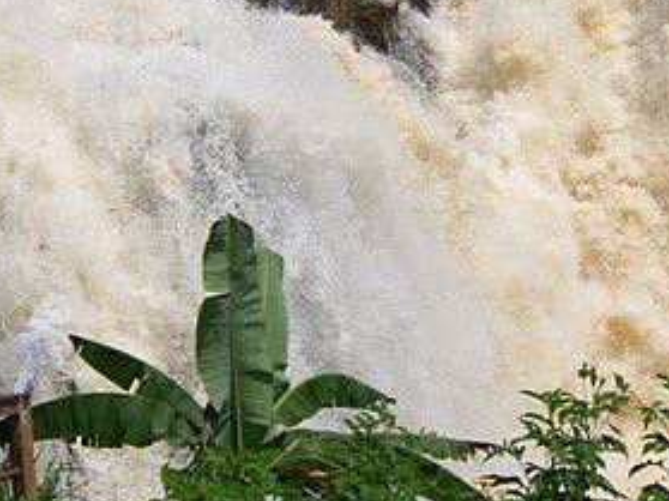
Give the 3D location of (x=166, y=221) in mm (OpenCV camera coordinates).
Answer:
(-1197, -208, 13267)

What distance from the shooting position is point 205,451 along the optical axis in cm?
604

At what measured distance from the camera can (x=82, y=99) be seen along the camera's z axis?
13745mm

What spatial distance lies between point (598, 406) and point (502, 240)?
9.97 meters

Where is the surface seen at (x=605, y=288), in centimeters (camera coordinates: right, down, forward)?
(240, 34, 1626)

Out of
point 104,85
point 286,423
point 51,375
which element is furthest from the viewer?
point 104,85

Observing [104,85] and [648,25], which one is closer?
[104,85]

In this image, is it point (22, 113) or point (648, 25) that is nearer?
point (22, 113)

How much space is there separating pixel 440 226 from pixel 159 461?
185 inches

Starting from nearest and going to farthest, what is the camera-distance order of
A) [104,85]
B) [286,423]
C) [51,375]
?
[286,423] < [51,375] < [104,85]

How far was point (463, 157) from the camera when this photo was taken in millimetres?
16582

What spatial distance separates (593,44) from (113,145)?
6.88 metres

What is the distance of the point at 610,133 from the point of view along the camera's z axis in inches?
692

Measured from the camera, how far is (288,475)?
798cm

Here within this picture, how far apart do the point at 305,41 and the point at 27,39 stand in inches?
128

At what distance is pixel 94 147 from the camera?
13480 mm

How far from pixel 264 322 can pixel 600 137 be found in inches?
342

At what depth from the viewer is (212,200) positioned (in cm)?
1359

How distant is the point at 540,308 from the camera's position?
51.1ft

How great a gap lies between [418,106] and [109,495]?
22.3 ft

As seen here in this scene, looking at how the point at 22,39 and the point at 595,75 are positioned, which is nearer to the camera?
the point at 22,39

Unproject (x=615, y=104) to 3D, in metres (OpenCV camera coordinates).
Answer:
(2.75, -1.43, 17.95)

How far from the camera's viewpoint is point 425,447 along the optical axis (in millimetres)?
7940
